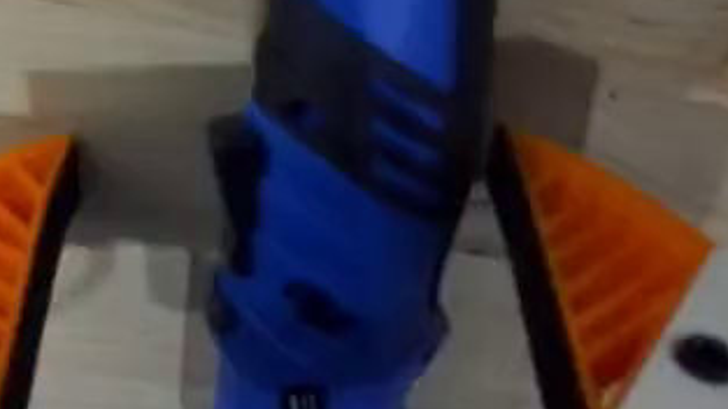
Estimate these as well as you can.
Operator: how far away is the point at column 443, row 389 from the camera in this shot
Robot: The camera is 24.7 cm from the point at column 443, row 389.
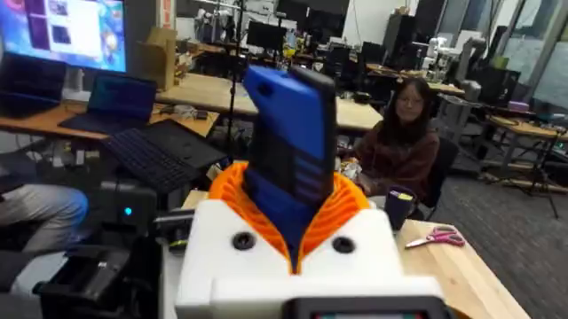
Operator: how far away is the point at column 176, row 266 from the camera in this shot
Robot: The camera is 26.8 cm from the point at column 176, row 266.
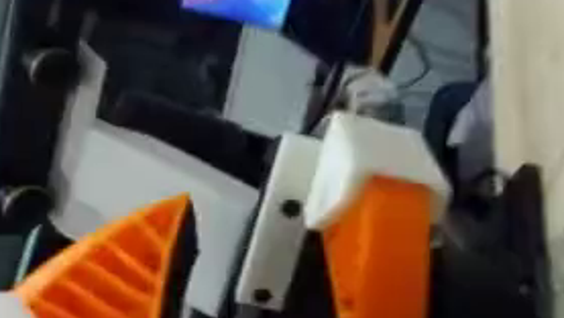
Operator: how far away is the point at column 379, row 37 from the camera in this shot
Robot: The camera is 197.0 cm from the point at column 379, row 37.
